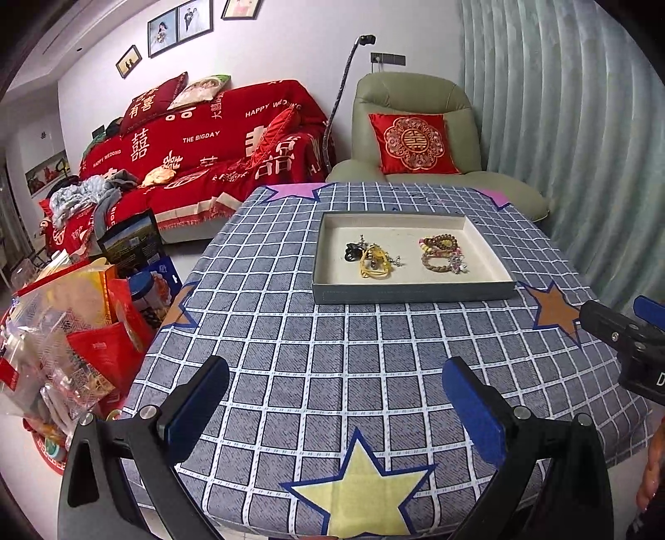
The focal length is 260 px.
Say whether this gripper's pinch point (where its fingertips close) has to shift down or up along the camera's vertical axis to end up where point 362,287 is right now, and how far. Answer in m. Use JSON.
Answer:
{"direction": "up", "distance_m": 0.031}

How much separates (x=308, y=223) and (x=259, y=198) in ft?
0.721

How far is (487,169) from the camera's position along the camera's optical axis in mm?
1287

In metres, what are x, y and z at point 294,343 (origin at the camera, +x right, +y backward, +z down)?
(-0.048, -0.290, 0.069)

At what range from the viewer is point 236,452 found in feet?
0.616

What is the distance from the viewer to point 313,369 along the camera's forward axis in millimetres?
263

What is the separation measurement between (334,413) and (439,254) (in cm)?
30.0

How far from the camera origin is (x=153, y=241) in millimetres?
573

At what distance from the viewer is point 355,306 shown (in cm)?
33.0

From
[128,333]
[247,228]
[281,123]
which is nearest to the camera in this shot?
[128,333]

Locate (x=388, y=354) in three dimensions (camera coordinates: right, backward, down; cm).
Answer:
(5.9, -27.3, 7.8)

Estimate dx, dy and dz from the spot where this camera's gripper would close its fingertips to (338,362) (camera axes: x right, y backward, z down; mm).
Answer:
(4, -138, 50)

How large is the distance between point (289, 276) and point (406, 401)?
24.3cm

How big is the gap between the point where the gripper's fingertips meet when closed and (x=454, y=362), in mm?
61

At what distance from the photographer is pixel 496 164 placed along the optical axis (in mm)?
1189

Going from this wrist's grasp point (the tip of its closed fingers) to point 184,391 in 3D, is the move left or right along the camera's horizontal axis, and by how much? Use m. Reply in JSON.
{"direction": "left", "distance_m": 0.054}

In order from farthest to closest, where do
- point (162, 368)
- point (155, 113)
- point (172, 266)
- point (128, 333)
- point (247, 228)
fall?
point (155, 113) > point (172, 266) > point (247, 228) > point (128, 333) > point (162, 368)

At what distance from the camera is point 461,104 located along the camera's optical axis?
1.138 m

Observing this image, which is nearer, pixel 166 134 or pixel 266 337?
pixel 266 337

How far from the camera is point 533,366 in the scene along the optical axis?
0.234 m

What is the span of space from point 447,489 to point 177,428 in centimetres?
21.9

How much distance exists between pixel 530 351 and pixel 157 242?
842 mm

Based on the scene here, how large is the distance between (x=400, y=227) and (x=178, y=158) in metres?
1.793

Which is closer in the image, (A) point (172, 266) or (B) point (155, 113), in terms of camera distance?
(A) point (172, 266)

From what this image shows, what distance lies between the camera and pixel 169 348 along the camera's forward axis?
10.76 inches

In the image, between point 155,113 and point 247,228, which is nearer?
point 247,228

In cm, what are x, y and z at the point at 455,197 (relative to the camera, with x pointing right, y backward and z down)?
(33.0, -62.0, -23.9)
